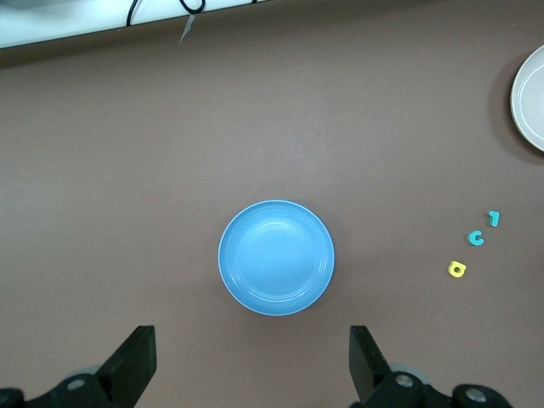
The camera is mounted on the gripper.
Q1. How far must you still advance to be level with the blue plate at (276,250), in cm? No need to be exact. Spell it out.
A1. Forty-one centimetres.

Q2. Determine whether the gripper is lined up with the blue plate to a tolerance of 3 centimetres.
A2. No.

